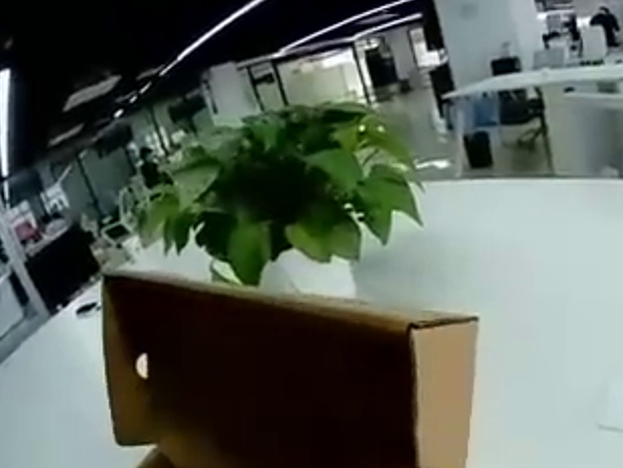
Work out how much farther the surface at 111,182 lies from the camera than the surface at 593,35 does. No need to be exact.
2.4 metres
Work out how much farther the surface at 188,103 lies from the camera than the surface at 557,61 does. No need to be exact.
2.8 metres
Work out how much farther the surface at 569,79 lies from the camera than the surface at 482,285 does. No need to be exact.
1.9 metres
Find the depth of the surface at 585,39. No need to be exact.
3.8 metres
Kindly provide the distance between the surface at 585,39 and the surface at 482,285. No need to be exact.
5.0 metres
